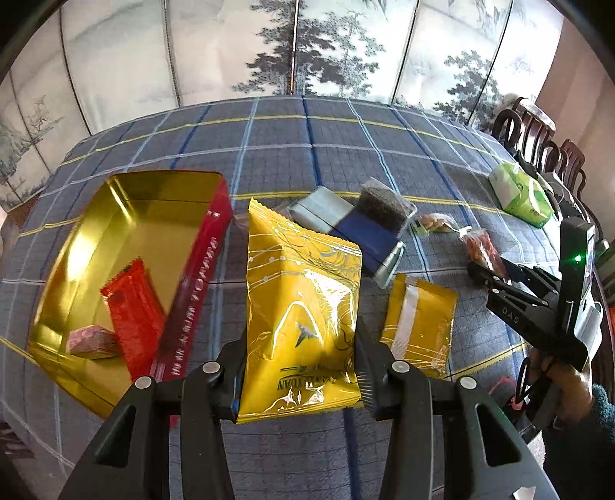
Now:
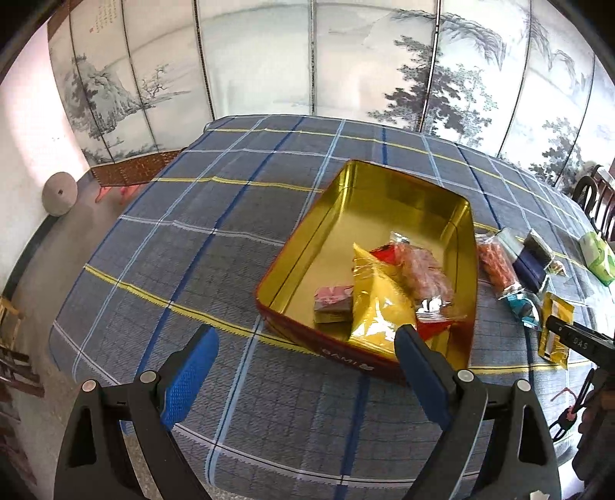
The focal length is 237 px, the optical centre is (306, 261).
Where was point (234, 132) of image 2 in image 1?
[75, 162]
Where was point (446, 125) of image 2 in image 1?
[322, 79]
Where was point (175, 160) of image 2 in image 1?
[32, 210]
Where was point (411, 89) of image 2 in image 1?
[275, 51]
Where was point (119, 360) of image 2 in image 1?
out of view
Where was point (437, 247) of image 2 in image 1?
hidden
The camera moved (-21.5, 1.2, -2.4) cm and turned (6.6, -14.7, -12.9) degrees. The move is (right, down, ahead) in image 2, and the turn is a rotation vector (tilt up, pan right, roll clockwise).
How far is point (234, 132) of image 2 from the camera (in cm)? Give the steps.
In image 1: (75, 162)
Lens distortion: too large to triangulate
Depth ≈ 48.5 cm
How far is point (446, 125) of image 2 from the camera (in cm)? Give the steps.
In image 1: (322, 79)
Lens distortion: too large to triangulate
Depth ≈ 79.7 cm
